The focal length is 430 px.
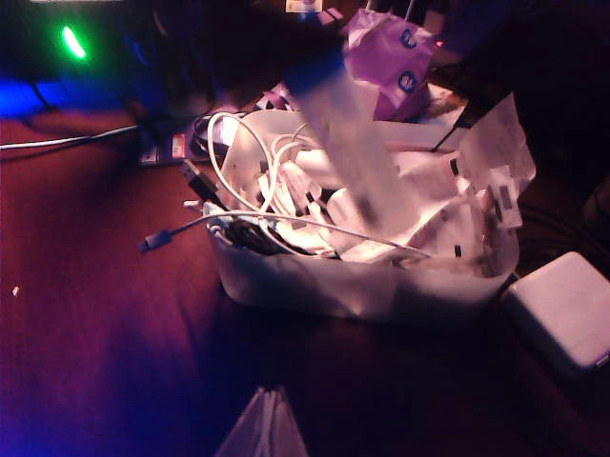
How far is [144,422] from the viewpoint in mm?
308

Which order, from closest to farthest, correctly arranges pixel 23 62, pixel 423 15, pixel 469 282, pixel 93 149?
pixel 23 62
pixel 469 282
pixel 93 149
pixel 423 15

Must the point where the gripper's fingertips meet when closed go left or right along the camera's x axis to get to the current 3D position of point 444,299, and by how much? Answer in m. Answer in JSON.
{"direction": "right", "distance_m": 0.106}

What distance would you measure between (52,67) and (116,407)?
0.232m

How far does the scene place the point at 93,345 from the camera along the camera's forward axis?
33.9 cm

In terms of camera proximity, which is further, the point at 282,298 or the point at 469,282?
the point at 282,298

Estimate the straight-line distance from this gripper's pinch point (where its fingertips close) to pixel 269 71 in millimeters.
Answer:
178

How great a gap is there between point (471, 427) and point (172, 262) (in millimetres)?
273

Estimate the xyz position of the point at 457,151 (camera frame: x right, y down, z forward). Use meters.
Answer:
(0.122, -0.062, 0.359)

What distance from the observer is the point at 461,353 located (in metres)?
0.344

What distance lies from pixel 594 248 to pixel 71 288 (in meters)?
0.464

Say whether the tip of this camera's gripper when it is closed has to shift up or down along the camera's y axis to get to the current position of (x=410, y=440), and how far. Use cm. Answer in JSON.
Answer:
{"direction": "down", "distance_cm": 11.3}

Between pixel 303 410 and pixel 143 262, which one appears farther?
pixel 143 262

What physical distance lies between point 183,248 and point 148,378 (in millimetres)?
118

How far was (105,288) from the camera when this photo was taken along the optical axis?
36.9 centimetres

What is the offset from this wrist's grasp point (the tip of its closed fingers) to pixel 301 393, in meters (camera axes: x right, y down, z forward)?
(0.002, 0.087, 0.227)

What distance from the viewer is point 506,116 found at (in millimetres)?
310

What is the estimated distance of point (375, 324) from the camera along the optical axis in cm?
35.7

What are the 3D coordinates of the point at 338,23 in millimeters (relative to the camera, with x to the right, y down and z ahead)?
(37, -263, 562)

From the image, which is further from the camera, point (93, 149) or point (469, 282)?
point (93, 149)

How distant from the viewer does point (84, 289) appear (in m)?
0.367

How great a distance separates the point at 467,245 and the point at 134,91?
248 millimetres

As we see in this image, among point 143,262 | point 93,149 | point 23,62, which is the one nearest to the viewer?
point 23,62

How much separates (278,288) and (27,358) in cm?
19.9

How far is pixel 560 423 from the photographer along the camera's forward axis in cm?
31.4

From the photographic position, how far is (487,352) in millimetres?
345

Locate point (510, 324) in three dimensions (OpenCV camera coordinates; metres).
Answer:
(0.164, 0.080, 0.358)
